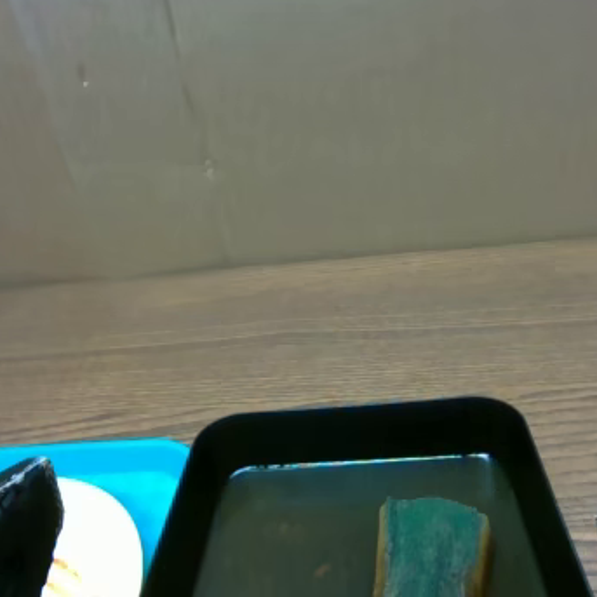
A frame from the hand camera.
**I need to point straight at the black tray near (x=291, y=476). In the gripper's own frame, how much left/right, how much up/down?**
left: 0.9 inches, down: 7.0 inches

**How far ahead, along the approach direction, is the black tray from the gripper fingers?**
7.5 inches

